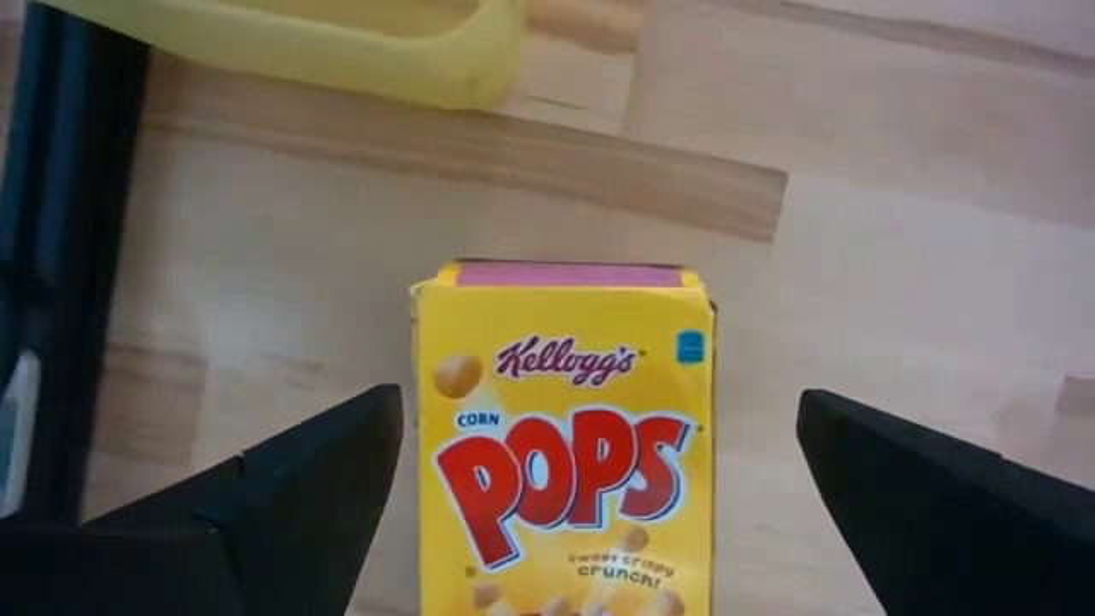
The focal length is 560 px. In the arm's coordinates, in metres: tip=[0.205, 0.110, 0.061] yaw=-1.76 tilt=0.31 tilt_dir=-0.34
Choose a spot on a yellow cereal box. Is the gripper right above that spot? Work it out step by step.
Yellow cereal box: pixel (562, 461)
Going straight down, the gripper lands at: (589, 387)
Error right in the image ≈ -0.007 m
Error up in the image ≈ -0.018 m
Image right, in the arm's axes = (cos(yaw), sin(yaw)) = (cos(-1.76), sin(-1.76)) = (-0.188, -0.982)
Image up, in the arm's axes = (-sin(yaw), cos(yaw)) = (0.982, -0.188)
Move = error right * image right + error up * image up = -0.007 * (-0.188, -0.982) + (-0.018) * (0.982, -0.188) = (-0.016, 0.010) m
Goal = tip + move = (0.205, 0.110) + (-0.016, 0.010) = (0.189, 0.120) m
Distance to move = sqrt((-0.016)^2 + 0.010^2) = 0.019 m
Lined up (within 0.02 m)? 0.019 < 0.02, so yes
